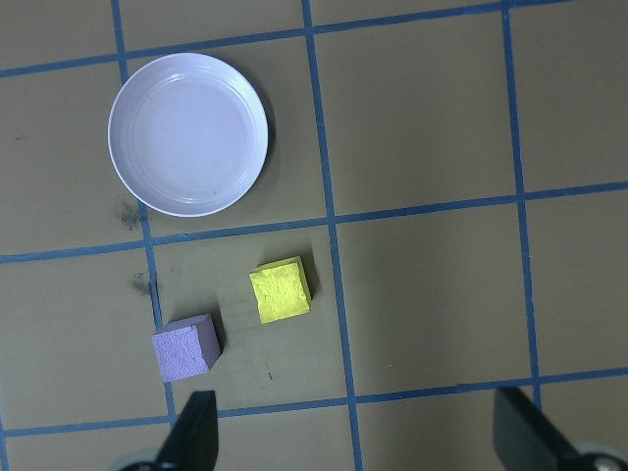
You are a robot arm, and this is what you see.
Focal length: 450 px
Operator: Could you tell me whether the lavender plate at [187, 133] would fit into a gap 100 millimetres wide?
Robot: no
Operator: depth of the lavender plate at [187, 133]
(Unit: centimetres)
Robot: 57.8 centimetres
